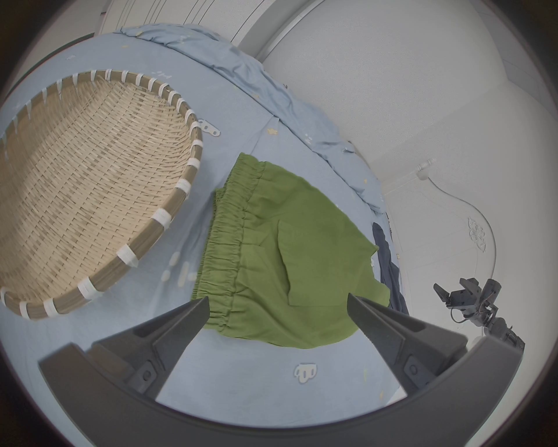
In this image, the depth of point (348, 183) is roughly 24.4 inches.
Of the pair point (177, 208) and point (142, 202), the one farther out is point (142, 202).
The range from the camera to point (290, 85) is 41.6 inches.
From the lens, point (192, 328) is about 2.5 inches away.
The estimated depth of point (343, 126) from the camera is 50.0 inches.
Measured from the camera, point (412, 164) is 40.4 inches away.
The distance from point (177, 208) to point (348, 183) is 26.5 inches.
